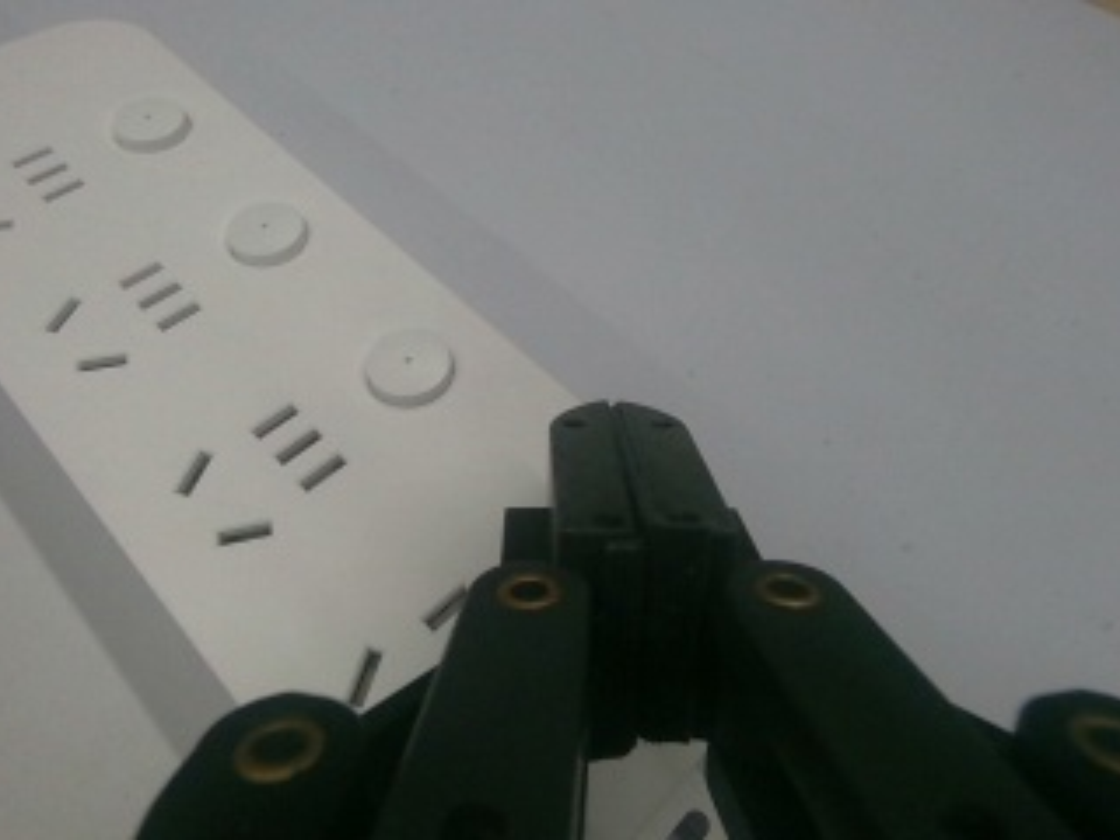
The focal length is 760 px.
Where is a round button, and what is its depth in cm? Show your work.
Location: (407, 365)
Edge pixels: (370, 379), (454, 357)
Apparent span = √((454 - 370)² + (379 - 357)²) = 87 px
Real span ≈ 1.4 cm
Depth = focal length · real span / apparent span = 760 · 1.4 / 87 = 12.2 cm
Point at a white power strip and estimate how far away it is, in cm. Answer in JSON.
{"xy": [285, 411], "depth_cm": 12.2}
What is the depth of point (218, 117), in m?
0.160
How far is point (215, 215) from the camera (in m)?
0.145
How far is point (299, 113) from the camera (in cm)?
21.0
